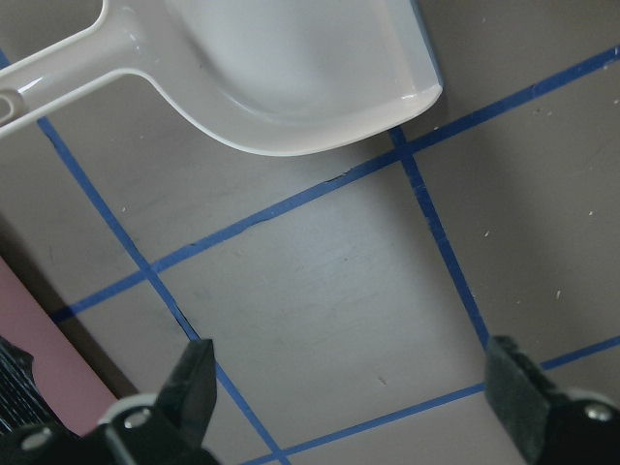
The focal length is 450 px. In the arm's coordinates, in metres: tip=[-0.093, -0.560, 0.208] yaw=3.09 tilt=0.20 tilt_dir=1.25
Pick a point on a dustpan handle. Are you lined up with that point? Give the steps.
Dustpan handle: at (54, 77)
Where the gripper would land: (351, 177)
Offset right in the picture ≈ -0.170 m
Offset up in the picture ≈ 0.083 m
Picture right, in the arm's axes = (cos(yaw), sin(yaw)) = (cos(3.09), sin(3.09)) = (-0.999, 0.052)
Picture up, in the arm's axes = (-sin(yaw), cos(yaw)) = (-0.052, -0.999)
Move = offset right × picture right + offset up × picture up = -0.170 × (-0.999, 0.052) + 0.083 × (-0.052, -0.999) = (0.166, -0.092) m
Goal = tip + move = (-0.093, -0.560) + (0.166, -0.092) = (0.073, -0.652) m
Distance to move = √(0.166² + (-0.092)²) = 0.190 m
Lined up (within 0.02 m)? 0.190 ≥ 0.02, so no
